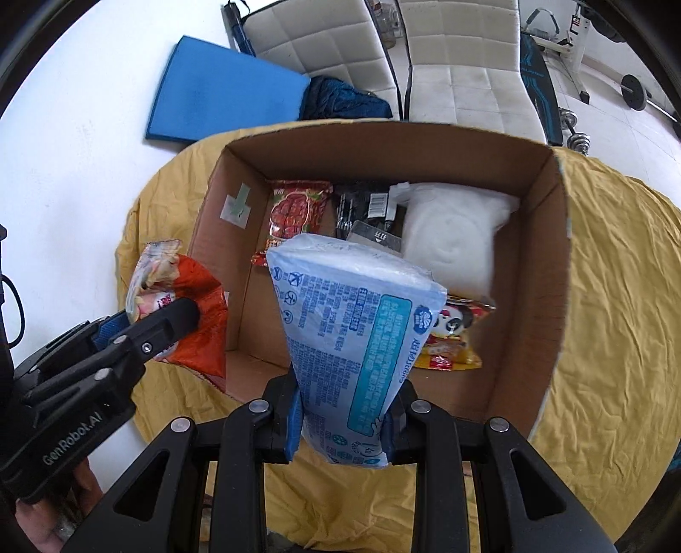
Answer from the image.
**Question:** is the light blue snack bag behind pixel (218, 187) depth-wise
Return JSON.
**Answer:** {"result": false}

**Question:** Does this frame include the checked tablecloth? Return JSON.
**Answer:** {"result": false}

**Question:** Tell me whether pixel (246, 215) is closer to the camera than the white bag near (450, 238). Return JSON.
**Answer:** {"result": false}

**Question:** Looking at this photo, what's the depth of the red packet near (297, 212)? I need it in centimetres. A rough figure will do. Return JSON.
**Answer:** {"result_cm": 31}

